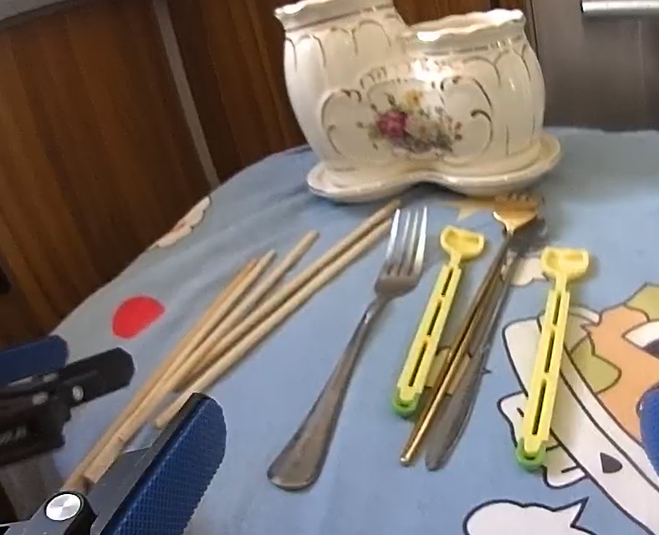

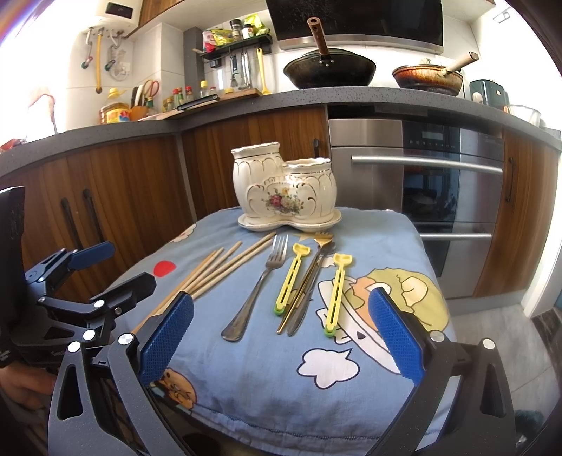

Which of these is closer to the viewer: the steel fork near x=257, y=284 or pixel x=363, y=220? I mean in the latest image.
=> steel fork near x=257, y=284
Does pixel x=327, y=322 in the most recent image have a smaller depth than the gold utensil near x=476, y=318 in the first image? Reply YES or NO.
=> YES
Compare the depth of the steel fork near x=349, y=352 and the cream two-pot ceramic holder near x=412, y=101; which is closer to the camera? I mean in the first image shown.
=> steel fork
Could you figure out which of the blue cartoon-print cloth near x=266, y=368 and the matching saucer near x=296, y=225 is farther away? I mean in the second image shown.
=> matching saucer
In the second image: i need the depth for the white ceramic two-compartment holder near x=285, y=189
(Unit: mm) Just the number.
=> 332
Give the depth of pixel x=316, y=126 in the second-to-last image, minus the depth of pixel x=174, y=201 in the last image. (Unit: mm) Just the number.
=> -291
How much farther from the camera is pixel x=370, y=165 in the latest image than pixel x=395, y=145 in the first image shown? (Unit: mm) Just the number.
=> 188
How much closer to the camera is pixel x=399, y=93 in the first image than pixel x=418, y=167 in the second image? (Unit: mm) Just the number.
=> 175
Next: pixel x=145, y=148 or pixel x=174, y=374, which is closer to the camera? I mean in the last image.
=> pixel x=174, y=374
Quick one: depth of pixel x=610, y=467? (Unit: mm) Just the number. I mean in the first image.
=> 142
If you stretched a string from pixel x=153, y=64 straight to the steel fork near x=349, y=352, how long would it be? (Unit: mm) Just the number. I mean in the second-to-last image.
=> 564
